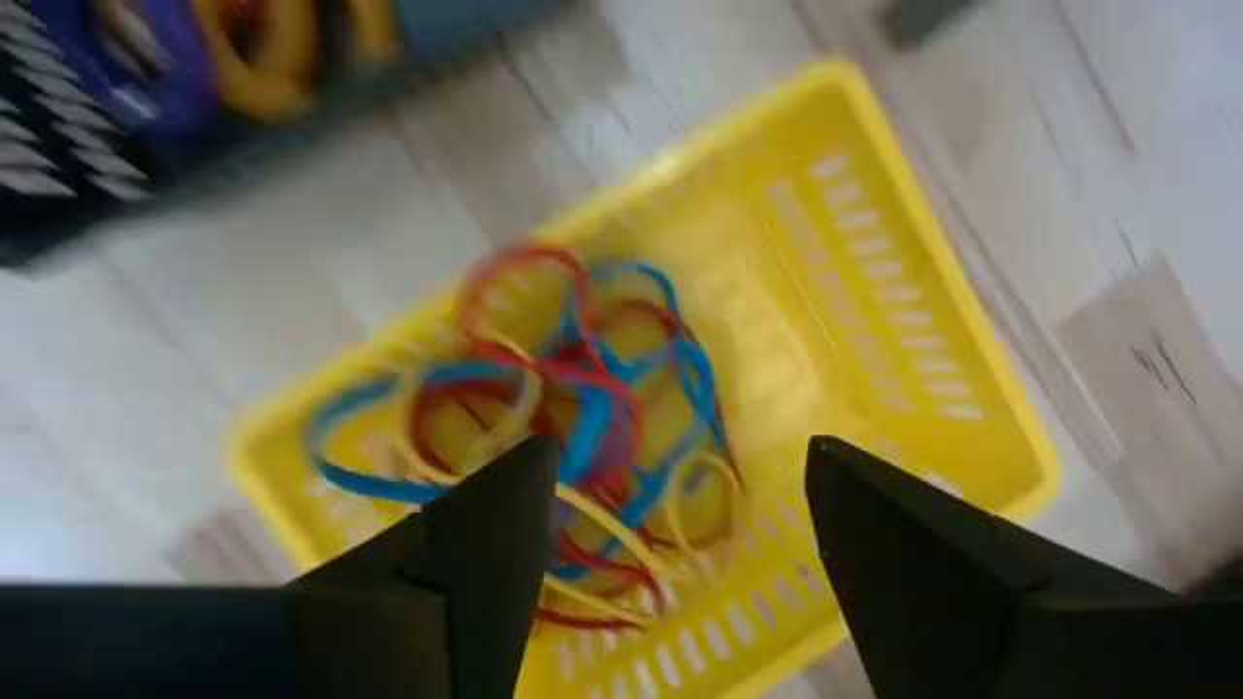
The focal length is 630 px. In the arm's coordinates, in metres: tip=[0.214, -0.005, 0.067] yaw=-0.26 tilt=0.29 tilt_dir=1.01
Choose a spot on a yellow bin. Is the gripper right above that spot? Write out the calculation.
Yellow bin: pixel (779, 214)
Where the gripper would land: (641, 403)
Error right in the image ≈ 0.040 m
Error up in the image ≈ 0.052 m
Image right, in the arm's axes = (cos(yaw), sin(yaw)) = (cos(-0.26), sin(-0.26)) = (0.966, -0.257)
Image up, in the arm's axes = (-sin(yaw), cos(yaw)) = (0.257, 0.966)
Move = error right * image right + error up * image up = 0.040 * (0.966, -0.257) + 0.052 * (0.257, 0.966) = (0.052, 0.040) m
Goal = tip + move = (0.214, -0.005) + (0.052, 0.040) = (0.266, 0.035) m
Distance to move = sqrt(0.052^2 + 0.040^2) = 0.066 m
Lined up (within 0.02 m)? 0.066 >= 0.02, so no
